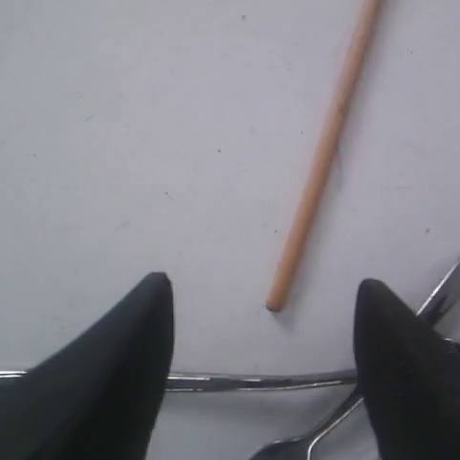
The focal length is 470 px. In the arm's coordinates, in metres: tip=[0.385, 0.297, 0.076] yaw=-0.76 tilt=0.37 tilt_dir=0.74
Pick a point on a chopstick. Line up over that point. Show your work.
Chopstick: pixel (325, 152)
Spot straight below the gripper: (264, 291)
Error right in the image ≈ 0.023 m
Error up in the image ≈ 0.055 m
Image right, in the arm's axes = (cos(yaw), sin(yaw)) = (cos(-0.76), sin(-0.76)) = (0.725, -0.689)
Image up, in the arm's axes = (-sin(yaw), cos(yaw)) = (0.689, 0.725)
Move = error right * image right + error up * image up = 0.023 * (0.725, -0.689) + 0.055 * (0.689, 0.725) = (0.055, 0.024) m
New position = tip + move = (0.385, 0.297) + (0.055, 0.024) = (0.440, 0.321) m
Length of the move = sqrt(0.055^2 + 0.024^2) = 0.060 m
Lined up before the move (within 0.02 m)? 0.060 >= 0.02, so no
